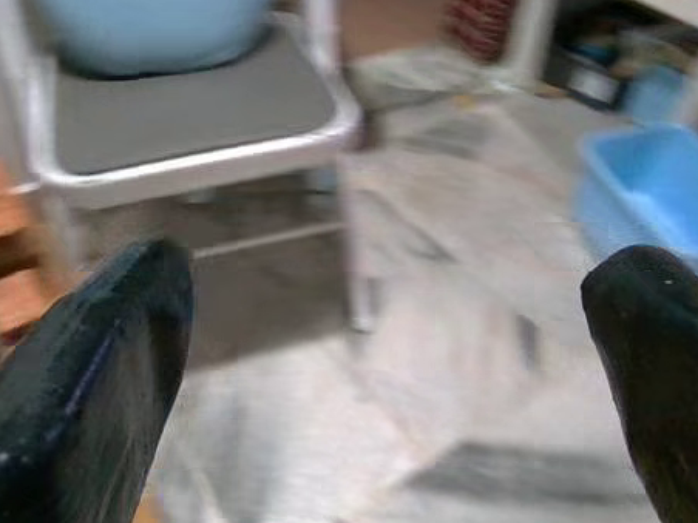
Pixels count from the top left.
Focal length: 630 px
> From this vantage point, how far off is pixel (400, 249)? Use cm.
Pixel (400, 249) sits about 116.1 centimetres away.
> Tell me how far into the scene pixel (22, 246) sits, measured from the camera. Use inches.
About 35.8 inches from the camera.
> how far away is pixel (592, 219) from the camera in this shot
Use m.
I'd say 1.151 metres.
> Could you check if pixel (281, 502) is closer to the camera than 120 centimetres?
yes
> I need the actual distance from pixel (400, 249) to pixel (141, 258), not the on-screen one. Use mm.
Just about 1081 millimetres.
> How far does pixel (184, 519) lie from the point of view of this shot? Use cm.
The depth is 84.0 centimetres.
